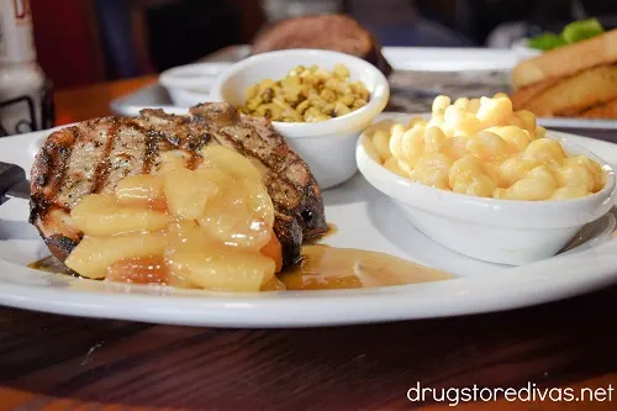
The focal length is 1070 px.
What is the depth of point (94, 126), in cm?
52.1
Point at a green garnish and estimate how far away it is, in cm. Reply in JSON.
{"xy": [567, 35], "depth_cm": 90.4}
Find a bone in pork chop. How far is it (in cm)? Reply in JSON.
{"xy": [143, 152], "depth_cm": 50.6}
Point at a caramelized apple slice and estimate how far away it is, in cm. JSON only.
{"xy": [223, 269], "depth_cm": 44.5}
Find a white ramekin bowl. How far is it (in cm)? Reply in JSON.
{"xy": [312, 136], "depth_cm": 57.8}
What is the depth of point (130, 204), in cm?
47.2
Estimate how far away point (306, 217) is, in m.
0.51
